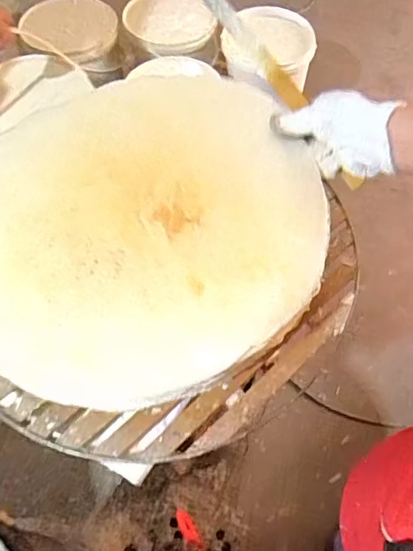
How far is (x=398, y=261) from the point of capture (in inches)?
60.90

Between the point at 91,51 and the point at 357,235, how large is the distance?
0.968 meters

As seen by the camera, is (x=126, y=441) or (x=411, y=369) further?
(x=411, y=369)

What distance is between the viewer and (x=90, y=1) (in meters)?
1.568

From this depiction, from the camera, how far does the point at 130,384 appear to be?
466 mm

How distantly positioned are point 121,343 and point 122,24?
1.402m

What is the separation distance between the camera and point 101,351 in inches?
18.99

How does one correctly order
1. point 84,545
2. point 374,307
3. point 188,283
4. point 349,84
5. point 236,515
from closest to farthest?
point 188,283 → point 84,545 → point 236,515 → point 374,307 → point 349,84

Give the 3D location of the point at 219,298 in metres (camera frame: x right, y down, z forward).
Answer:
(0.015, 0.020, 0.496)

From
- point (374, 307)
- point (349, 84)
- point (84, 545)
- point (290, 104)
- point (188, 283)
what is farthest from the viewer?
point (349, 84)

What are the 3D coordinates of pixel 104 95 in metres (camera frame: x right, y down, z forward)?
(-0.117, -0.212, 0.616)

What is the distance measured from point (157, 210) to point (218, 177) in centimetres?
7.4

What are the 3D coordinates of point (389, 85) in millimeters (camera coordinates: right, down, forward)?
(769, -796, 2036)

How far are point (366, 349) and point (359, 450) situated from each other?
26.1cm

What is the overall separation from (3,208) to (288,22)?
50.18 inches

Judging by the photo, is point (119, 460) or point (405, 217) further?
point (405, 217)

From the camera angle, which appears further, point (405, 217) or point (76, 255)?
point (405, 217)

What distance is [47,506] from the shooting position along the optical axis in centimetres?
122.1

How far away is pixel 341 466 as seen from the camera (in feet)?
4.297

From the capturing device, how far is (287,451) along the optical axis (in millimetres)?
1327

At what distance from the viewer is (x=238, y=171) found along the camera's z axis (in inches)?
21.83

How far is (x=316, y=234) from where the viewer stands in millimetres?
510

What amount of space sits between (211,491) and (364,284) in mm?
706
